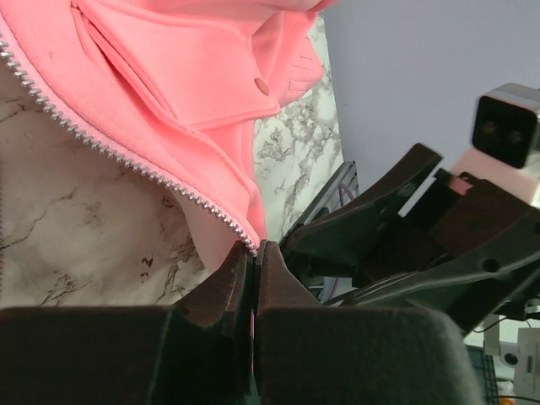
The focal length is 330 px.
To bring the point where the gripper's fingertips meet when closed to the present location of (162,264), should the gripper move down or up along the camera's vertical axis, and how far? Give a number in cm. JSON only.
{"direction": "down", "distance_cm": 2.4}

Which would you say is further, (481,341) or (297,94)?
(481,341)

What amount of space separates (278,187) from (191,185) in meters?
0.30

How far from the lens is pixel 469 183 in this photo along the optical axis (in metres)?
0.22

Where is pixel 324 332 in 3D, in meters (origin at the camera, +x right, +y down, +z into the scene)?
(0.005, 0.012, 0.032)

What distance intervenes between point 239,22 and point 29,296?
0.22m

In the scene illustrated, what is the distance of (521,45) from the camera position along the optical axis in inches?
20.50

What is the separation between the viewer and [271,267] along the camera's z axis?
4.17 inches

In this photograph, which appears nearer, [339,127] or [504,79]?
[504,79]

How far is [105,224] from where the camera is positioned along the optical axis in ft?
0.67

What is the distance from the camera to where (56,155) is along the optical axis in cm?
17.9

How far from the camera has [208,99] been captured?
8.65 inches

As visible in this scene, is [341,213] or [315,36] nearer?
[341,213]

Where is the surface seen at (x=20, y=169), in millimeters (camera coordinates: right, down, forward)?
(-126, -19, 163)

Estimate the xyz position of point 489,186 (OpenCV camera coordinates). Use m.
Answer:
(0.134, -0.012, 0.203)

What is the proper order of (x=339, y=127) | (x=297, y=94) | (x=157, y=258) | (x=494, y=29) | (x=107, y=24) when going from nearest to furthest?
(x=107, y=24)
(x=157, y=258)
(x=297, y=94)
(x=494, y=29)
(x=339, y=127)

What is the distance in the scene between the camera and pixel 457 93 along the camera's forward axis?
0.58 m

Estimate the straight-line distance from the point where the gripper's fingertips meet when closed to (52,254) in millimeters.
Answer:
116

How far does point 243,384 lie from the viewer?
0.09 m

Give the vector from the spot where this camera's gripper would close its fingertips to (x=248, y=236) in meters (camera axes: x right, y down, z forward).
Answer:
(-0.003, -0.007, -0.019)

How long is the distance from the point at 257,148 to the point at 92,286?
0.757ft

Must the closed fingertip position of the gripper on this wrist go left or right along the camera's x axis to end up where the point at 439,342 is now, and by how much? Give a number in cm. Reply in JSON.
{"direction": "right", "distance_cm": 2.3}

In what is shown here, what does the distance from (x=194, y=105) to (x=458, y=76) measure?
548 millimetres

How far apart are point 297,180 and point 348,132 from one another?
27.8 centimetres

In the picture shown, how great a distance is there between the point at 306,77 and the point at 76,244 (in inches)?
12.53

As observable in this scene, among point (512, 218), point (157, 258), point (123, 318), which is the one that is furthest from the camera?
point (157, 258)

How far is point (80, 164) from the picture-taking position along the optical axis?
19.1 centimetres
